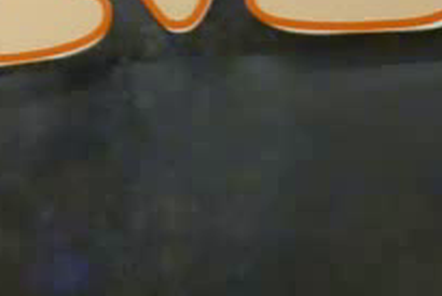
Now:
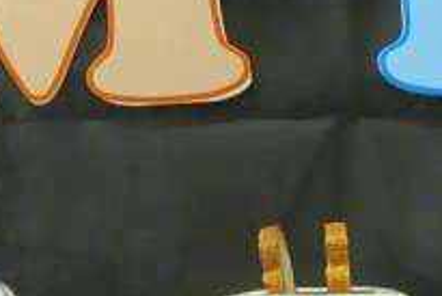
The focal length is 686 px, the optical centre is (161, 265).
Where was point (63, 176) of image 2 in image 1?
[215, 133]
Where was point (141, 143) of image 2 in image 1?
[324, 88]
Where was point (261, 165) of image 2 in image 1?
out of view
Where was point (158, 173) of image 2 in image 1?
[354, 129]
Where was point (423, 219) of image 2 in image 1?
out of view
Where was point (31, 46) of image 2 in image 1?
out of view
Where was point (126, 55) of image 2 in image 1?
out of view
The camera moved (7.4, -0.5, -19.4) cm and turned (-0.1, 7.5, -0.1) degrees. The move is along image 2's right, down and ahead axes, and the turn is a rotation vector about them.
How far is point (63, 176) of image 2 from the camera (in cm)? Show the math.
Same point in image 1: (215, 133)
Lens distortion: too large to triangulate
Estimated depth ≈ 66.1 cm
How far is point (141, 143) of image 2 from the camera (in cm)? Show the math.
Same point in image 1: (324, 88)
Lens distortion: too large to triangulate
Estimated depth ≈ 64.6 cm
